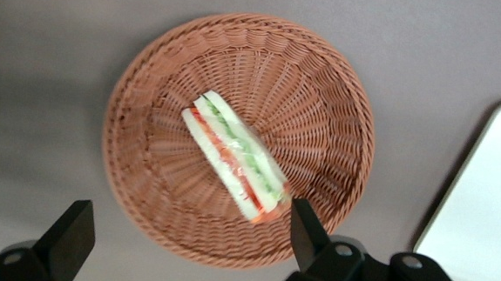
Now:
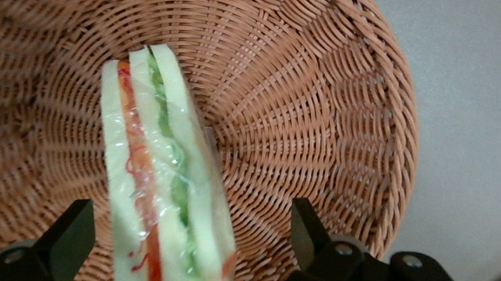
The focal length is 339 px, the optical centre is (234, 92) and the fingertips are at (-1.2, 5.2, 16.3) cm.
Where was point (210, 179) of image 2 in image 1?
[263, 151]
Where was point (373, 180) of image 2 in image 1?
[351, 158]
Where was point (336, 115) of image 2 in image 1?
[330, 121]
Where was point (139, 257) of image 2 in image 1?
[245, 194]
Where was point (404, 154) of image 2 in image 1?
[367, 145]
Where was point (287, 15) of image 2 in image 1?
[301, 66]
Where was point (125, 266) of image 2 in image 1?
[240, 199]
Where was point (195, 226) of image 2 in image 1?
[264, 172]
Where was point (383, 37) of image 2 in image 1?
[354, 83]
